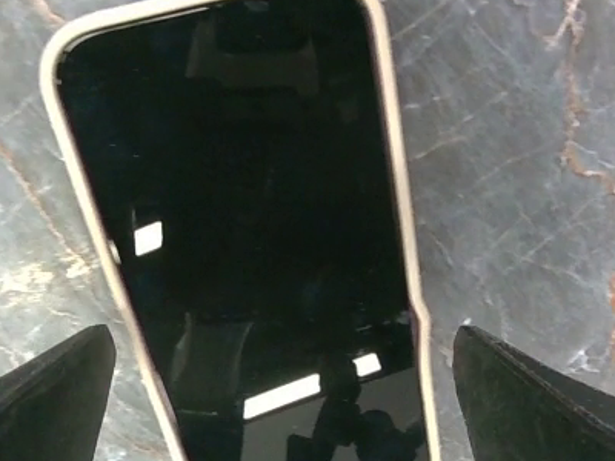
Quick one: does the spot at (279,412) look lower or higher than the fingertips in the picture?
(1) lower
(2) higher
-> 1
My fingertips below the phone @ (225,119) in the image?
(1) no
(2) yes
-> 2
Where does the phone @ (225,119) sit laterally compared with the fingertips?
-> 0.012m left
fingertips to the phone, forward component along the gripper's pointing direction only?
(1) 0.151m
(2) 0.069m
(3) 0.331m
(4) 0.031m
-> 4
